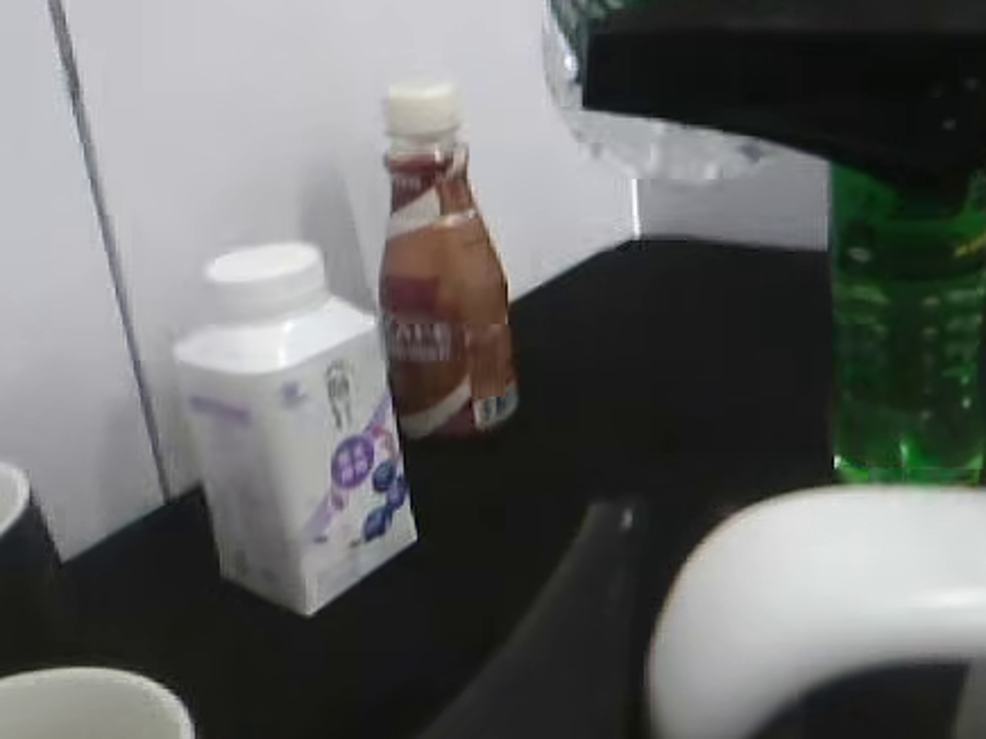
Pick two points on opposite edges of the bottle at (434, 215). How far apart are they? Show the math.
Actual size ≈ 13.3 cm
Edges: (420, 82), (458, 434)
Apparent size = √((458 - 420)² + (434 - 82)²) = 354 px
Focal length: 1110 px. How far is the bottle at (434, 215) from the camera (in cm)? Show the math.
Distance = focal length · actual size / apparent size = 1110 · 13.3 / 354 = 41.7 cm
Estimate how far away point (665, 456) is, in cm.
40.8
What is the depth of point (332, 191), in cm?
51.5
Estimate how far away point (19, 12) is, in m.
0.38
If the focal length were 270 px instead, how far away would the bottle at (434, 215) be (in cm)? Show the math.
Distance = focal length · actual size / apparent size = 270 · 13.3 / 354 = 10.1 cm
